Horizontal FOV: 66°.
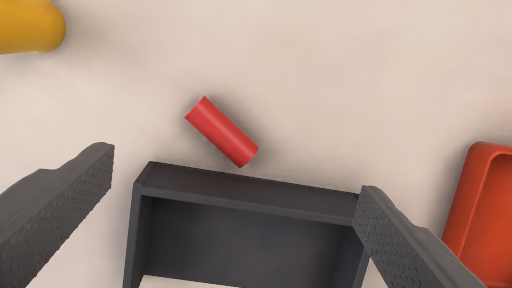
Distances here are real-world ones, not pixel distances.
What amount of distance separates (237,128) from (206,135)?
0.027m

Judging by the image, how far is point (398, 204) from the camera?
376mm

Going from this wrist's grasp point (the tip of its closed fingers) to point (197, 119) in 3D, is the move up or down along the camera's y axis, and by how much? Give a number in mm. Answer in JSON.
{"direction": "up", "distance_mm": 42}

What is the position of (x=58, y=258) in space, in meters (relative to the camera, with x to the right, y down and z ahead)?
(-0.190, 0.110, 0.380)

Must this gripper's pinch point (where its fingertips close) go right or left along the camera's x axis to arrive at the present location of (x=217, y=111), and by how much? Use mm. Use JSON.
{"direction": "left", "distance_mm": 22}

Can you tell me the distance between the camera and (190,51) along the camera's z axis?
331mm

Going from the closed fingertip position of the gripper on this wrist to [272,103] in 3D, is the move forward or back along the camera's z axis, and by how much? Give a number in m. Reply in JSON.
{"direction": "forward", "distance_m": 0.138}

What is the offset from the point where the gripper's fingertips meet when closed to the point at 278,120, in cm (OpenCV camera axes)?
(2.9, -4.3, 14.3)

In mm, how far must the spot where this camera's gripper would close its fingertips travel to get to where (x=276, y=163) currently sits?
156

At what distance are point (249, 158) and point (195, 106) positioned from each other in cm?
6.2

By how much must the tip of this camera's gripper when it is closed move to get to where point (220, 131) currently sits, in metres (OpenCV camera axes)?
(-0.020, -0.032, 0.117)

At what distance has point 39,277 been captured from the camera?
385mm

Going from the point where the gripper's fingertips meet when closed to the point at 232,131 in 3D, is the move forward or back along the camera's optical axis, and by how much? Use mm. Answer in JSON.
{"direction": "forward", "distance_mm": 121}

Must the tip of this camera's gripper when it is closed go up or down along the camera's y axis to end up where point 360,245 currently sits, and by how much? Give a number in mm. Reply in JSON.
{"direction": "down", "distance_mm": 64}

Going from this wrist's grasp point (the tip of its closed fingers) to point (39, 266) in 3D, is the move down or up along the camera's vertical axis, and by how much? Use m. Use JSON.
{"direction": "down", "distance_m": 0.019}

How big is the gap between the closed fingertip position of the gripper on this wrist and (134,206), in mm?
135

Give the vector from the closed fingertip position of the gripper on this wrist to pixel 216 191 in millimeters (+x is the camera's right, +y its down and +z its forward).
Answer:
(-23, 16, 113)

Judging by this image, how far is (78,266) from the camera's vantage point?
383 millimetres

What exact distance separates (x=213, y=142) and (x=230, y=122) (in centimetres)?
2.2

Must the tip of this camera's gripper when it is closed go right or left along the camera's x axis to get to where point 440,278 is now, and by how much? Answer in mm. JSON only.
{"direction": "right", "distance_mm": 70}
